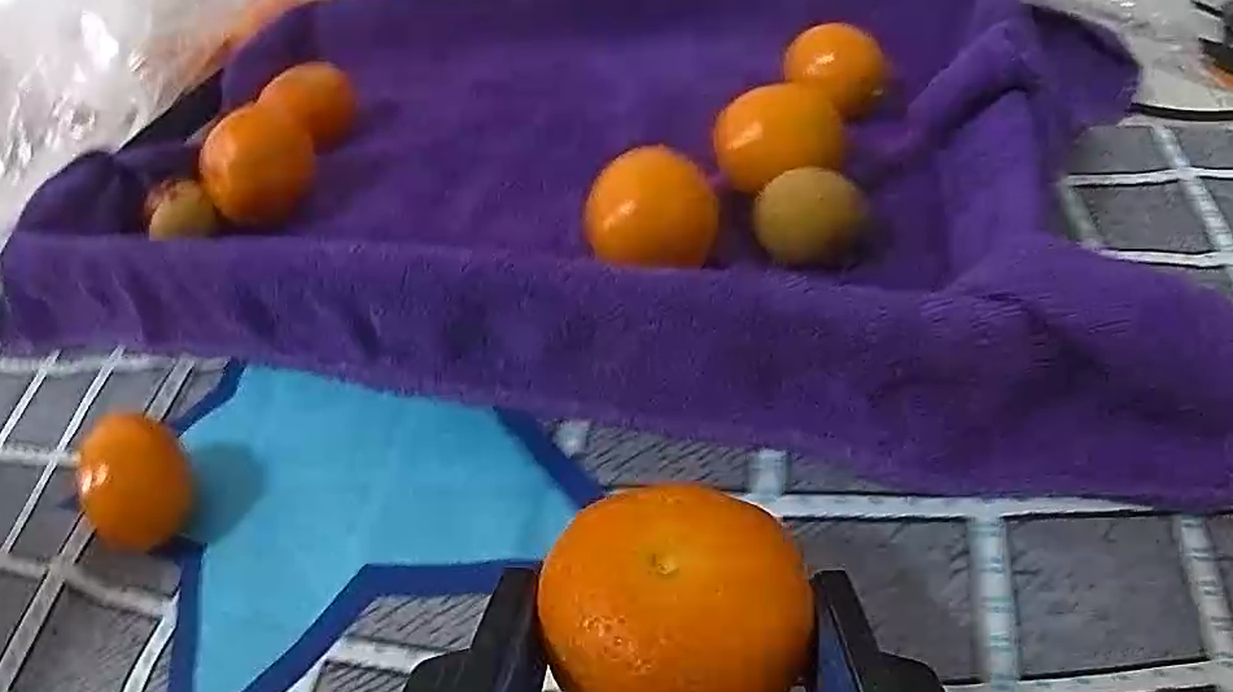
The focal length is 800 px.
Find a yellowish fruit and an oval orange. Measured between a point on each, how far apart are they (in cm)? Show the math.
Yellowish fruit: at (813, 210), depth ≈ 18.2 cm
Oval orange: at (676, 608), depth ≈ 9.7 cm
Difference across the image ≈ 7.6 cm
Depth difference = 18.2 - 9.7 = 8.5 cm
Distance = sqrt(difference across the image^2 + depth difference^2) = sqrt(7.6^2 + 8.5^2) = 11.4 cm
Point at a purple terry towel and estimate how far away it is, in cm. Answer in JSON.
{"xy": [986, 357], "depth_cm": 13.1}
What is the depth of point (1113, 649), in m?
0.118
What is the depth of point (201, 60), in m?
0.338
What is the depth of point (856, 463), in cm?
15.3
